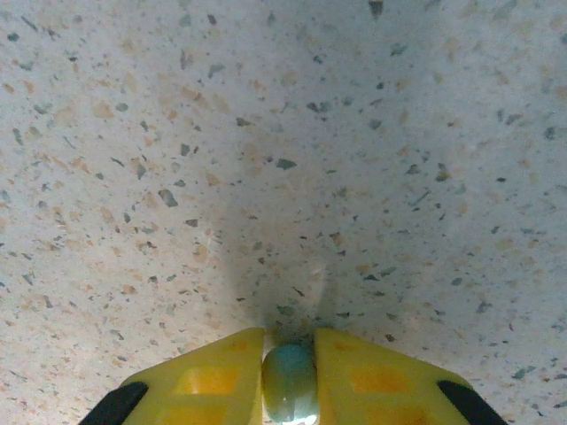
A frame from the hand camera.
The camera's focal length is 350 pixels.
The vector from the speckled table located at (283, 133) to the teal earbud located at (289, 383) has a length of 0.06 meters.
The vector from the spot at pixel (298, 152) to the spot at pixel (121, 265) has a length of 0.06 meters.
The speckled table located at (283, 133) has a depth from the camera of 0.07 meters.
